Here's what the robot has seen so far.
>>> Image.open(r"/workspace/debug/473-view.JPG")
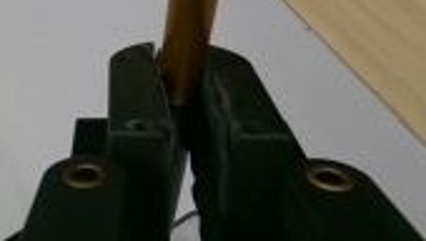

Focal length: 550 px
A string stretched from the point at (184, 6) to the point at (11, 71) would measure 28.2 centimetres.
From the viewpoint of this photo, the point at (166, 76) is 9.6 centimetres away.
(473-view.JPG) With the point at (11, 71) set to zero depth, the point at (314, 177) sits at -26.3 centimetres.
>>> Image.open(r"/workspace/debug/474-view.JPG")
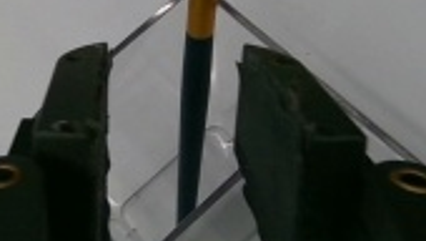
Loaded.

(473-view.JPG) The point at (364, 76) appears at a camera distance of 36.4 centimetres.
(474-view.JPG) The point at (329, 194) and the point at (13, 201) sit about 4.0 centimetres from each other.
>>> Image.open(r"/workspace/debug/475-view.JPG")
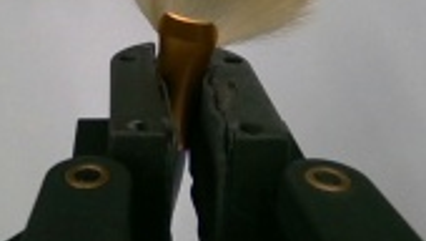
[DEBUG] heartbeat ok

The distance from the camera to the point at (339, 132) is 23.7 centimetres.
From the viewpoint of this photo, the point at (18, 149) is 23.8 centimetres away.
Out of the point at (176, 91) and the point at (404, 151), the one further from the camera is the point at (404, 151).
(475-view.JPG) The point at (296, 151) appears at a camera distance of 8.1 centimetres.
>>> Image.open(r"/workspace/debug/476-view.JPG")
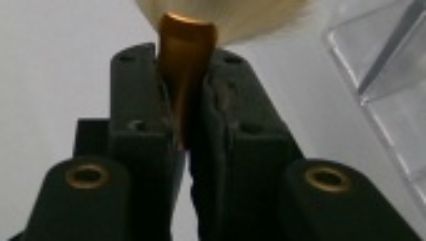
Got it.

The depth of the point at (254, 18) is 9.6 centimetres.
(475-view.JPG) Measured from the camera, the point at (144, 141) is 7.7 centimetres away.
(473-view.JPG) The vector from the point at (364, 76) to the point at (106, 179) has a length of 31.4 centimetres.
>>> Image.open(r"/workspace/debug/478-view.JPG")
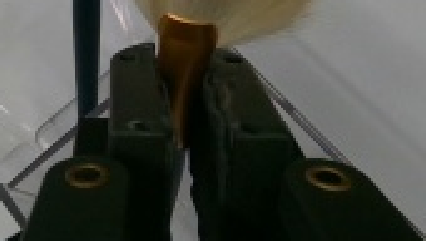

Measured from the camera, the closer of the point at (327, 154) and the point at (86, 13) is the point at (86, 13).
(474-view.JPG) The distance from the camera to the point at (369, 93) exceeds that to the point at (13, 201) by 17.5 centimetres.
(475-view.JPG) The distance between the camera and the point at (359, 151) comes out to 23.4 centimetres.
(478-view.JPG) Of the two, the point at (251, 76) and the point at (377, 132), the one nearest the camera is the point at (251, 76).
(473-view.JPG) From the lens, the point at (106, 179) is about 7.0 centimetres away.
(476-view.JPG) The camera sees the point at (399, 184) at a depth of 27.3 centimetres.
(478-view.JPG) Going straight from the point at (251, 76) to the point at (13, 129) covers 15.7 centimetres.
